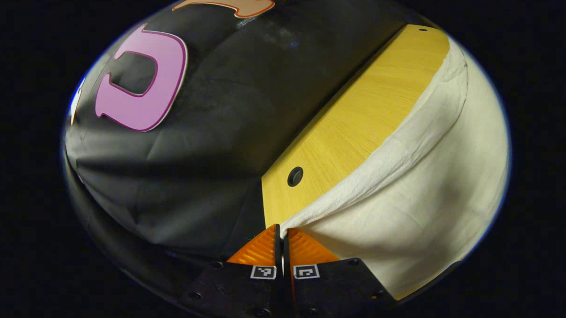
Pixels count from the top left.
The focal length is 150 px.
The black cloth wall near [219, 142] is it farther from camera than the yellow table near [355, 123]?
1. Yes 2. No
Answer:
1.
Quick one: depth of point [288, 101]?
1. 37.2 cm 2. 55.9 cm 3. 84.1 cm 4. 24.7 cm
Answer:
1.
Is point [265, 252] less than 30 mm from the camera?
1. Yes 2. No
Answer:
2.
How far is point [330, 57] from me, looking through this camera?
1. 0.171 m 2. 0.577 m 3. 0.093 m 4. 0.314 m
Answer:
4.
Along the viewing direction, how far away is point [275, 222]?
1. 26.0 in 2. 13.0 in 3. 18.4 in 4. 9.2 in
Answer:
2.
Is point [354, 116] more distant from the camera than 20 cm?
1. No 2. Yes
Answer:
2.
